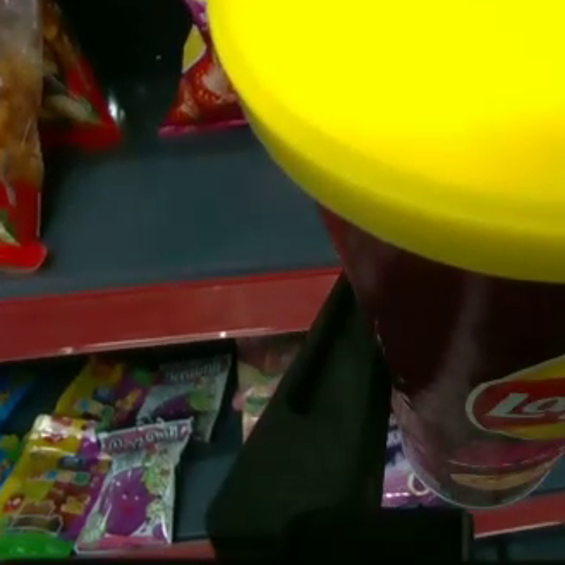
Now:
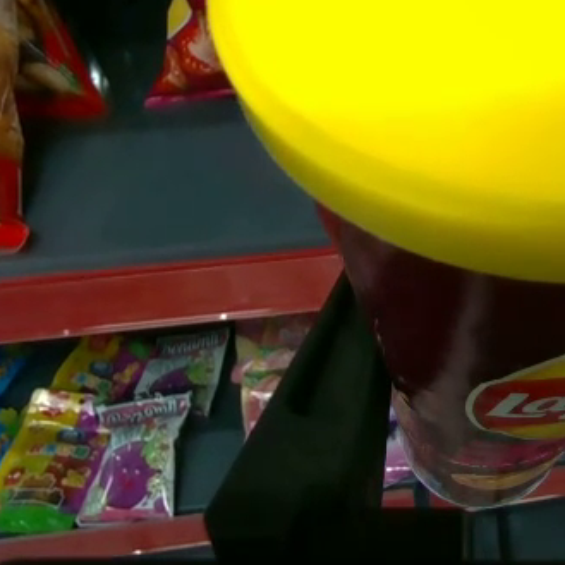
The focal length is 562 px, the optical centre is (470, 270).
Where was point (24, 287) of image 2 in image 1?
[40, 305]
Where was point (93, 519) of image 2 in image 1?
[91, 546]
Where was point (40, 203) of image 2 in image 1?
[57, 226]
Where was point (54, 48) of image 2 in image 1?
[75, 82]
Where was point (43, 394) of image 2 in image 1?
[46, 420]
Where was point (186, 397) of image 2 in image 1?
[187, 423]
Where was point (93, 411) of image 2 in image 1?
[95, 437]
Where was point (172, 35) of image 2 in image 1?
[187, 69]
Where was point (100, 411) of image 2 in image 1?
[102, 437]
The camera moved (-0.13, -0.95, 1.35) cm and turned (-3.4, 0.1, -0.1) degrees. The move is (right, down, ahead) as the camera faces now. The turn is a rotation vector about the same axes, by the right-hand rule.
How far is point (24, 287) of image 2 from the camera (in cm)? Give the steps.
Same point in image 1: (40, 305)
Lens distortion: small
Corrected for the turn = (40, 305) rotated by (3.4, -0.1, 0.1) degrees = (39, 271)
Shift in y = 271 − 287 = -16 px
Pixels from centre = 271 − 270 = 1 px
Depth = (focal length × move down − pixels from centre × move ahead) ÷ shift = (562 × (-0.95) − 1 × 1.35) ÷ (-16) = (-533.9 − 1.35) ÷ (-16) = -535.25 ÷ (-16) = 33.5 cm
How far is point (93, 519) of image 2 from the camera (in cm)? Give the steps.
Same point in image 1: (91, 546)
Lens distortion: small
Corrected for the turn = (91, 546) rotated by (3.4, -0.1, 0.1) degrees = (99, 505)
Shift in y = 505 − 519 = -14 px
Pixels from centre = 505 − 270 = 235 px
Depth = (focal length × move down − pixels from centre × move ahead) ÷ shift = (562 × (-0.95) − 235 × 1.35) ÷ (-14) = (-533.9 − 317.25) ÷ (-14) = -851.15 ÷ (-14) = 60.8 cm
